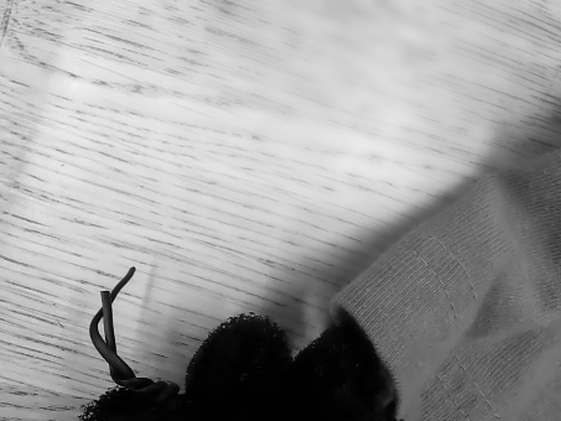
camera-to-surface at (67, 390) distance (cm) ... 9
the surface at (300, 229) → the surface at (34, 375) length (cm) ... 6
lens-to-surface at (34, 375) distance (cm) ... 8
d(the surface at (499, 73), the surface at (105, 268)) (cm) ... 9
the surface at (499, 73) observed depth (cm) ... 9
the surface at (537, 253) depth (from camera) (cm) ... 8
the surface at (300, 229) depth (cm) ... 9
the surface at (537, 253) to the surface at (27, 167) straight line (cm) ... 10
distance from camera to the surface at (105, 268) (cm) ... 8
